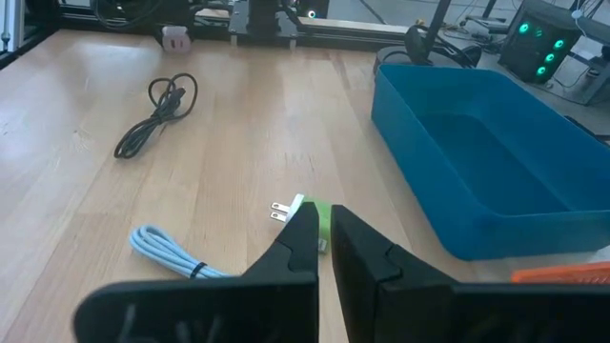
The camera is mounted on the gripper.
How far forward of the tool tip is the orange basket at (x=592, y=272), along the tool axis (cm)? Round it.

About 7 cm.

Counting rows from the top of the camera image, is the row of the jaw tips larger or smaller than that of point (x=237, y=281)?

The row number is smaller for the jaw tips.

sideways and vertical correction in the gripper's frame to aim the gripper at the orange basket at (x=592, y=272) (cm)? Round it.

To line the gripper up with the orange basket at (x=592, y=272) in its own frame, it should move 18 cm right and 8 cm down.

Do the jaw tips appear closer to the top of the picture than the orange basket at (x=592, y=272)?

Yes.

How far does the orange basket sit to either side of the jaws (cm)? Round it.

18 cm right to line up with the orange basket.

